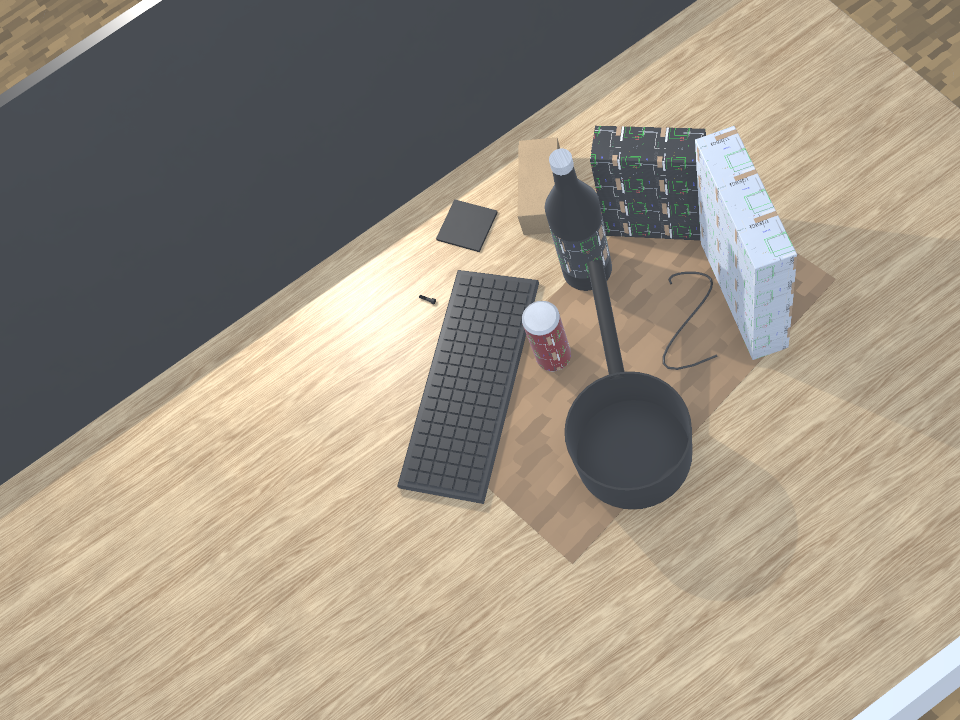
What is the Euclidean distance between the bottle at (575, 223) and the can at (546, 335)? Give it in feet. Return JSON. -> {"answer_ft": 0.5}
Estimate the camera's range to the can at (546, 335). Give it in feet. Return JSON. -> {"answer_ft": 5.2}
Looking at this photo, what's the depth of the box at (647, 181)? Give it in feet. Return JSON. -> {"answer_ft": 5.3}
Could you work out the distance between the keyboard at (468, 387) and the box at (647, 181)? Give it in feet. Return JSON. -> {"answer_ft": 1.3}
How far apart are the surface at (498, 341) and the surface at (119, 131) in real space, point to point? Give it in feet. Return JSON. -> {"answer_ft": 2.1}
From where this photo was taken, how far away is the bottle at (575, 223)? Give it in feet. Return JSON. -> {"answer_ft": 5.2}
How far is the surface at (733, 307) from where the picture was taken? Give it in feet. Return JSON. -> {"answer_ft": 5.5}
